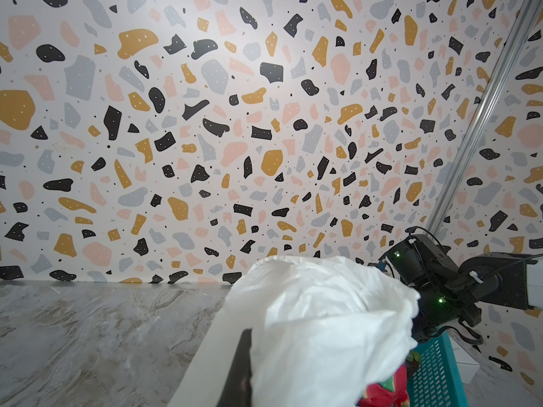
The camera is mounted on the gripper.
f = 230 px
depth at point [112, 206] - 19.1 inches.
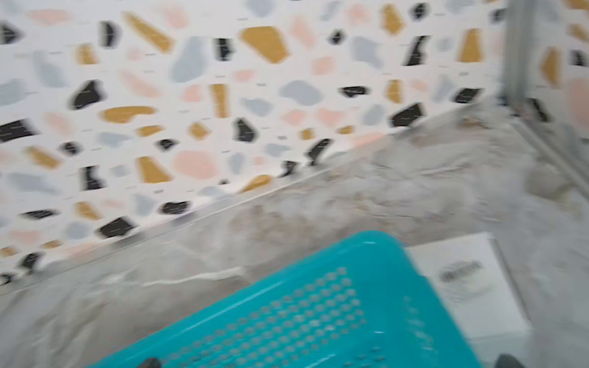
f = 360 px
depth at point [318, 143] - 22.1 inches.
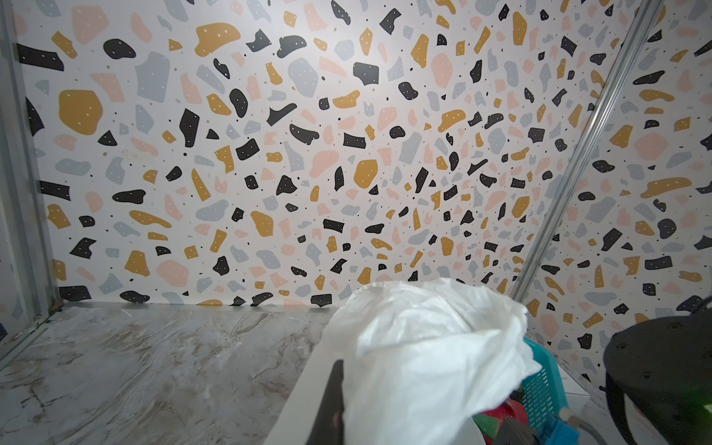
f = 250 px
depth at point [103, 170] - 17.1 inches.
